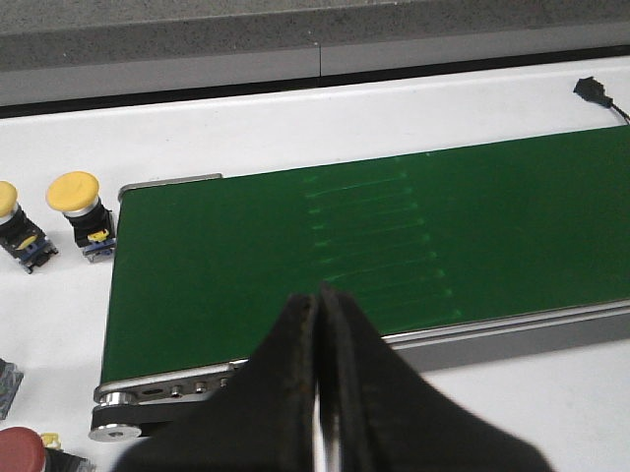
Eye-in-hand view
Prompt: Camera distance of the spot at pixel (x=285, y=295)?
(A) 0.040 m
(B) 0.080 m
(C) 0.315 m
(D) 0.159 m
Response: (C) 0.315 m

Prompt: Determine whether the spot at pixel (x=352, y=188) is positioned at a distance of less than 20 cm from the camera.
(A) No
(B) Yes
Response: (A) No

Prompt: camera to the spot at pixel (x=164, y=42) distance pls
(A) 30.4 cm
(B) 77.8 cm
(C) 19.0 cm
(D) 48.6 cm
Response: (D) 48.6 cm

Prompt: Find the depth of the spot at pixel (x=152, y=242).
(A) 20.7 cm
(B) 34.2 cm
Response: (B) 34.2 cm

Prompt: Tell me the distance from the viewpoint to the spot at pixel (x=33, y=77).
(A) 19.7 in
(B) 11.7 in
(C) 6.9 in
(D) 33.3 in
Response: (A) 19.7 in

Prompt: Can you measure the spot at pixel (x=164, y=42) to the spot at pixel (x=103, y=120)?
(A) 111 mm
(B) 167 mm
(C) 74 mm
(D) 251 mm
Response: (A) 111 mm

